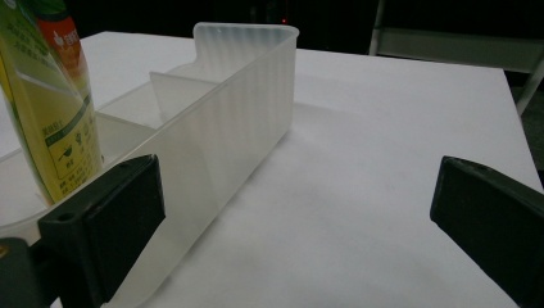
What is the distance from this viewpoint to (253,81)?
0.179 meters

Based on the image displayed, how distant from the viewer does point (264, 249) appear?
177 mm

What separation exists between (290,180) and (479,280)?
5.20 inches

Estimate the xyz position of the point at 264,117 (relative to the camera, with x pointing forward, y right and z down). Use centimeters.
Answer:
(21.1, -0.5, -2.7)

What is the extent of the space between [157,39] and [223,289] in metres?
0.566

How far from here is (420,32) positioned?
1.425 meters

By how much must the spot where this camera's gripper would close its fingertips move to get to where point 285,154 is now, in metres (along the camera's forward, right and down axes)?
(0.138, 0.004, -0.006)

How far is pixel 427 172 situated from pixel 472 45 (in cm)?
152.5

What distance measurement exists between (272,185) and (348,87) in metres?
0.191

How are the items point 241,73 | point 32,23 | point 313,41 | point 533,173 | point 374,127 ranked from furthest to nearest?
point 313,41 → point 374,127 → point 533,173 → point 241,73 → point 32,23

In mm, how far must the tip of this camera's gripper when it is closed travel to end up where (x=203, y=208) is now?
83

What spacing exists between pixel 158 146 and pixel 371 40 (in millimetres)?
1656

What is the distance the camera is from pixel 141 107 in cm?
26.7

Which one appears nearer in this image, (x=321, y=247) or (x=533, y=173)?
(x=321, y=247)

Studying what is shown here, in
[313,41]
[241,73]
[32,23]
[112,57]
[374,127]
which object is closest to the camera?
[32,23]

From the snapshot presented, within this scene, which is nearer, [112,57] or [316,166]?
[316,166]

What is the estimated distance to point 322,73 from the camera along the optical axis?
384mm

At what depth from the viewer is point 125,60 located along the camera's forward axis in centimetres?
48.1

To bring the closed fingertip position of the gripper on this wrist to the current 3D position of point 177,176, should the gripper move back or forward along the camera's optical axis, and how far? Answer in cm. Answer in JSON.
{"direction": "forward", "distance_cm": 2.7}

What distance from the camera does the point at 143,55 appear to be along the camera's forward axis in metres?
0.496

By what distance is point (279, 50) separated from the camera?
19.8 cm

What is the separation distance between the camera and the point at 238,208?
204mm

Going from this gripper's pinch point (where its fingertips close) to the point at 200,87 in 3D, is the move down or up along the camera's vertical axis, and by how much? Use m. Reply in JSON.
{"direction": "up", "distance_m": 0.063}

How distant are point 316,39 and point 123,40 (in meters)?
1.354

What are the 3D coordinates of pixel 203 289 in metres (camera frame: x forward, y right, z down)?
(0.160, -0.039, 0.078)

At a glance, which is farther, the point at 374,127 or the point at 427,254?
the point at 374,127

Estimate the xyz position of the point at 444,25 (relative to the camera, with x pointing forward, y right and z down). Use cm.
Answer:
(136.4, 85.3, -63.5)
